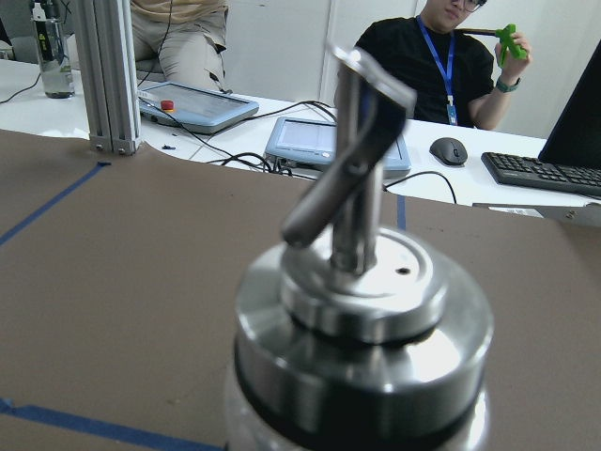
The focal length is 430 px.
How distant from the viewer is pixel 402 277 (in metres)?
0.171

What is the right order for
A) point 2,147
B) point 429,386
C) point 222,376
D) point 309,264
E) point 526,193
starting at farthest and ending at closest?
point 526,193 → point 2,147 → point 222,376 → point 309,264 → point 429,386

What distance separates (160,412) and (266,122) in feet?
2.876

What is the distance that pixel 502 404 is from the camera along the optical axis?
0.326 meters

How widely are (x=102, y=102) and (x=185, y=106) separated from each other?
487 mm

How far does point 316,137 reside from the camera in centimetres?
95.9

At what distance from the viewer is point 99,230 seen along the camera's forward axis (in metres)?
0.458

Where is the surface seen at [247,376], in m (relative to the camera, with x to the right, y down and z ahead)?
(-0.022, 0.062, 0.178)

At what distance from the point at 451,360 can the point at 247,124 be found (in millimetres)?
966

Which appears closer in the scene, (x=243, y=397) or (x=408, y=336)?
(x=408, y=336)

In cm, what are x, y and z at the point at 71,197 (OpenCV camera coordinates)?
(-26.9, -3.1, 50.9)

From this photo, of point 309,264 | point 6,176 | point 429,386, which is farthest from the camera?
point 6,176

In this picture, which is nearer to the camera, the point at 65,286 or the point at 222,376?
the point at 222,376

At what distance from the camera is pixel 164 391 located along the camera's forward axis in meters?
0.305

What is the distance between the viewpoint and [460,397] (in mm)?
165

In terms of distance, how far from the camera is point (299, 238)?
15.6 centimetres

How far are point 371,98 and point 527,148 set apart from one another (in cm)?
112.8

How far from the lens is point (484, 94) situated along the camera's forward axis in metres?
1.540

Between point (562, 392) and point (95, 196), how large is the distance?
0.510 meters

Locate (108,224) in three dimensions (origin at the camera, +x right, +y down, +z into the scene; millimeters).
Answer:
(-209, 0, 470)

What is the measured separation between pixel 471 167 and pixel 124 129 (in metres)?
0.734

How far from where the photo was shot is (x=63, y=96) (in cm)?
110.6

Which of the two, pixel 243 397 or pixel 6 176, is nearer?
pixel 243 397
